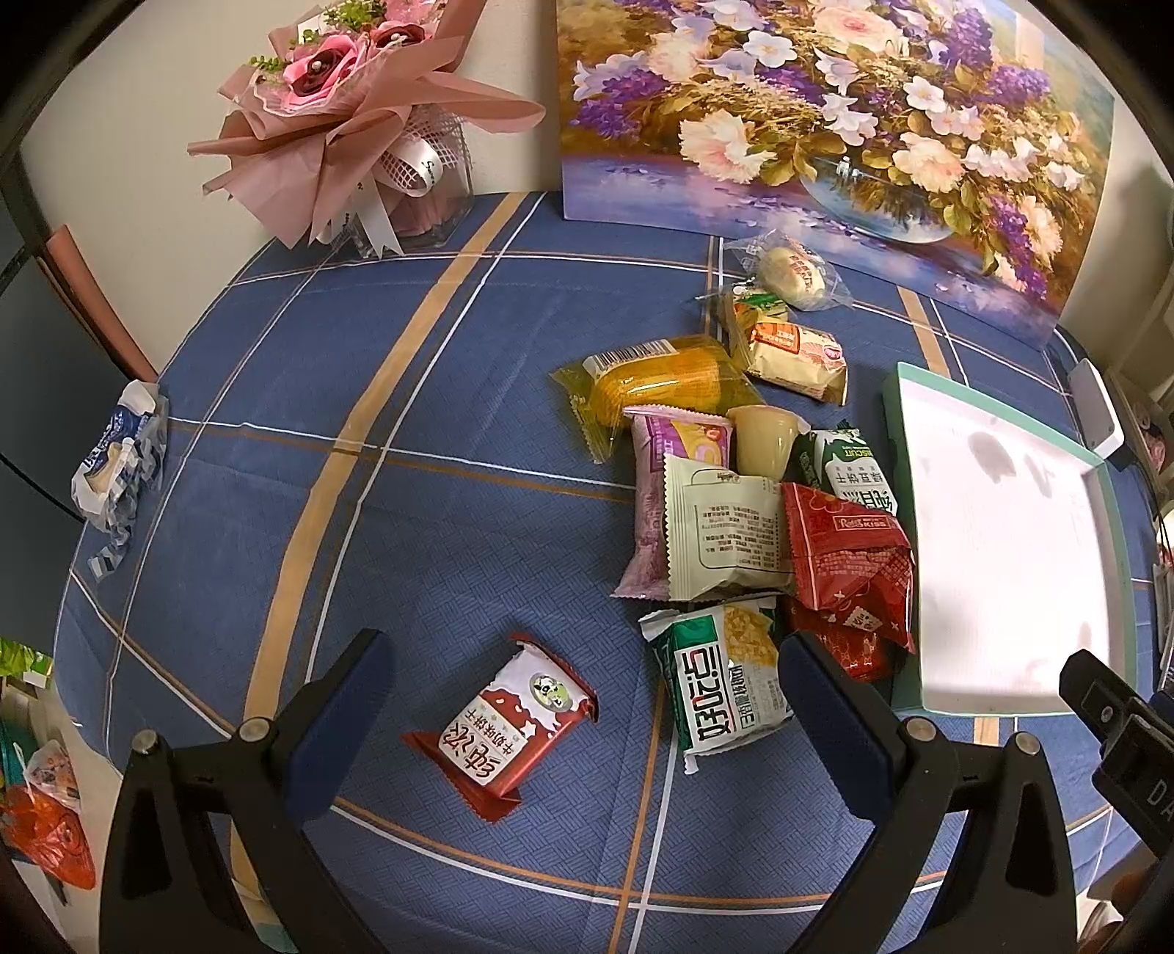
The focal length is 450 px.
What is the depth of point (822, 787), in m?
0.17
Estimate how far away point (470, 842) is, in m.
0.17
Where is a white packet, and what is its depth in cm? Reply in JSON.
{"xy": [723, 521], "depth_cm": 19.1}
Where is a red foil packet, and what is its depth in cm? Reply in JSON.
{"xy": [515, 720], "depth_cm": 17.8}
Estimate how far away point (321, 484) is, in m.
0.27
